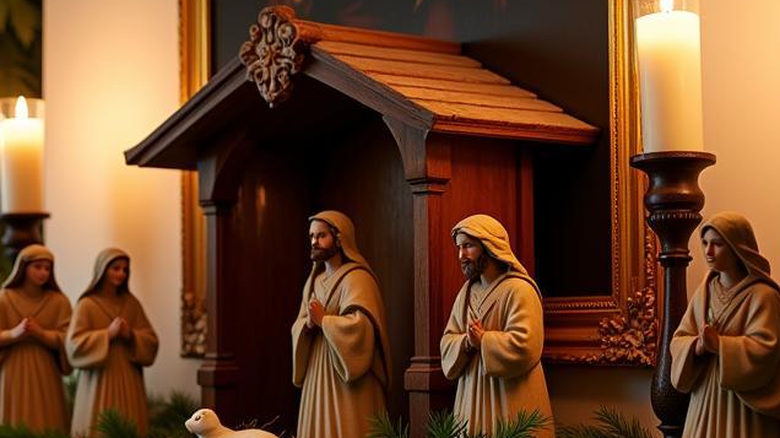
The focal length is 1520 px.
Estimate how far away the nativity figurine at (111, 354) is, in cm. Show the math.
Endpoints: (116, 247), (129, 424)
Actual size ~ 28.3 cm
Size in pixels = sqrt((129 - 116)**2 + (424 - 247)**2) = 177 px
Depth = focal length * actual size / size in pixels = 1520 * 28.3 / 177 = 243.0 cm
